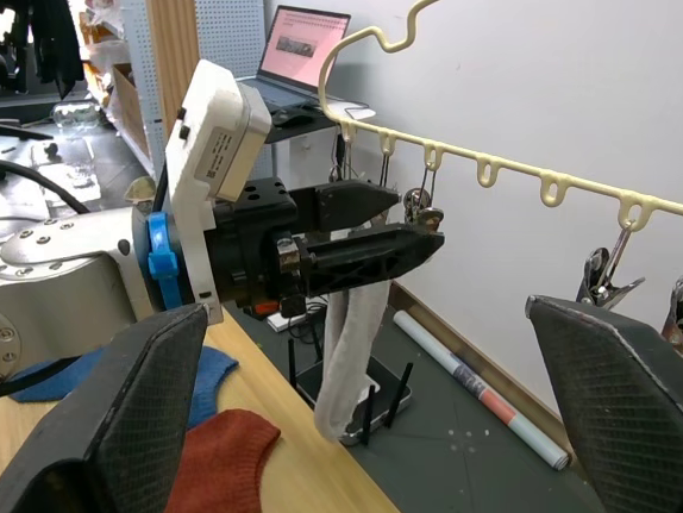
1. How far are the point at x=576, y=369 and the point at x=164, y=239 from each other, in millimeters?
around 156 mm
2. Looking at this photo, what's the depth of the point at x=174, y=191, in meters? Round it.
around 0.17 m
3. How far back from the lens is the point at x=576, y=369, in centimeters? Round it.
around 9 cm
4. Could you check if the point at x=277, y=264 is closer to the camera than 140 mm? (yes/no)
no
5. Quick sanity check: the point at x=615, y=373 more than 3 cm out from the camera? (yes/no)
yes
